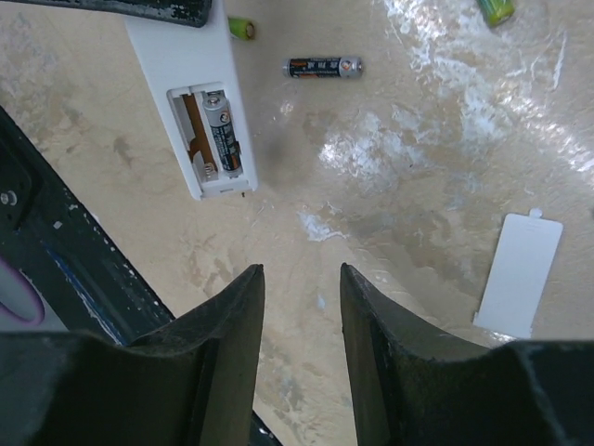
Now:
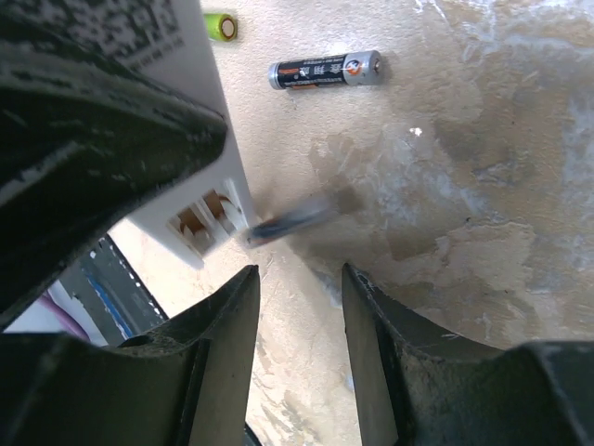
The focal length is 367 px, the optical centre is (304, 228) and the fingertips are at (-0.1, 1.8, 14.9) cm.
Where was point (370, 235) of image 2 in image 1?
[344, 181]
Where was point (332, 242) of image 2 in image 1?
[315, 189]
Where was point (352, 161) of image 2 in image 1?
[335, 129]
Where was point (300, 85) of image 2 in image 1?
[305, 75]
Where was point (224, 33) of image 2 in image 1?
[247, 34]
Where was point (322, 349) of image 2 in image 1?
[299, 278]
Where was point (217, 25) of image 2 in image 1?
[243, 27]
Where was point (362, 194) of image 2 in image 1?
[341, 152]
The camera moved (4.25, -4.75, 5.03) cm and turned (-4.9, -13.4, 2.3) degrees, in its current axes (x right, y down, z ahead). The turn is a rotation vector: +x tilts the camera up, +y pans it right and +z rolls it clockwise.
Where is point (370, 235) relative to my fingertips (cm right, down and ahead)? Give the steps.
Same point in image 1: (344, 181)
Lens distortion: small
Corrected for the turn = (344, 181) rotated by (4.9, 13.4, -2.3) degrees = (433, 141)
Shift in y = 141 − 235 = -94 px
Pixels from centre = 141 − 228 = -87 px
Depth = (focal length × move down − pixels from centre × move ahead) / shift = (367 × (-4.75) − (-87) × 5.03) / (-94) = (-1743.25 − (-437.61)) / (-94) = -1305.64 / (-94) = 13.9 cm
Right of the camera = (x − centre x) × depth / focal length = (370 − 304) × 13.9 / 367 = 2.5 cm
Down from the camera = (y − centre y) × depth / focal length = (235 − 228) × 13.9 / 367 = 0.3 cm
Offset = (right, down, depth) − fingertips = (2.5, 0.3, 13.9) − (-0.1, 1.8, 14.9) = (2.6, -1.5, -1.0) cm
If I closed now, would that point be between the fingertips? no
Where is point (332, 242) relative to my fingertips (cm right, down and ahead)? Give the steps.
Same point in image 1: (315, 189)
Lens distortion: small
Corrected for the turn = (315, 189) rotated by (4.9, 13.4, -2.3) degrees = (402, 153)
Shift in y = 153 − 242 = -89 px
Pixels from centre = 153 − 228 = -75 px
Depth = (focal length × move down − pixels from centre × move ahead) / shift = (367 × (-4.75) − (-75) × 5.03) / (-89) = (-1743.25 − (-377.25)) / (-89) = -1366 / (-89) = 15.3 cm
Right of the camera = (x − centre x) × depth / focal length = (332 − 304) × 15.3 / 367 = 1.2 cm
Down from the camera = (y − centre y) × depth / focal length = (242 − 228) × 15.3 / 367 = 0.6 cm
Offset = (right, down, depth) − fingertips = (1.2, 0.6, 15.3) − (-0.1, 1.8, 14.9) = (1.3, -1.2, 0.4) cm
If I closed now, would that point be between the fingertips? maybe
